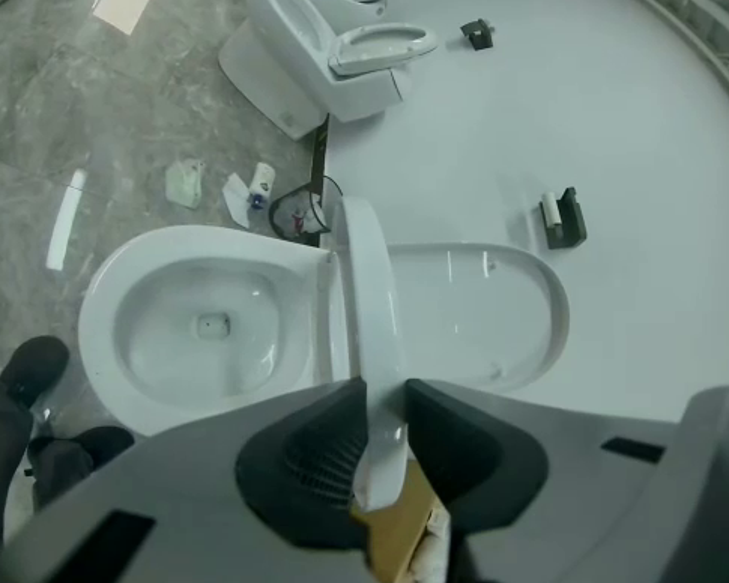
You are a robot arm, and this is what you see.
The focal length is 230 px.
Distance of the lid at (490, 316) from the lens?
50.9 centimeters

Would the surface at (230, 244) be farther from the viewpoint than the surface at (211, 370)? Reply YES or NO.
NO

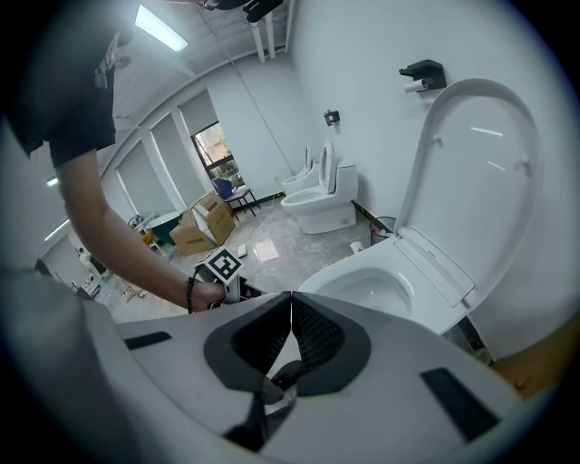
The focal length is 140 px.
Distance of the surface at (264, 239) from the lens?
165.1 centimeters

Would the surface at (311, 102) be farther from the viewpoint than the surface at (195, 136)? Reply YES or NO.
NO

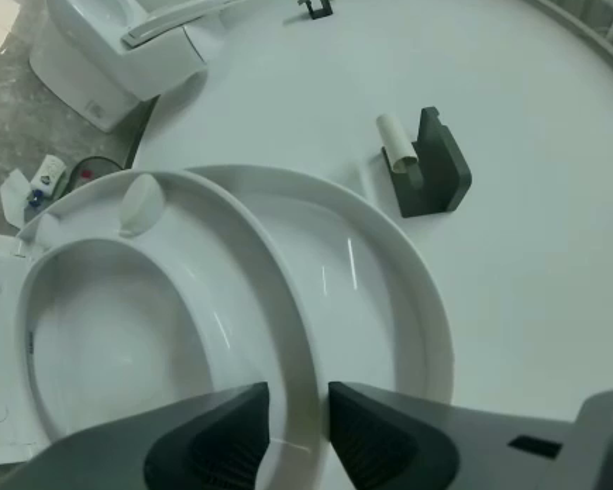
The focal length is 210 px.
Distance of the lid at (379, 285) from the lens?
17.8 centimeters

Would the surface at (251, 149) be farther from the viewpoint than the surface at (144, 110)? Reply YES or NO.
NO

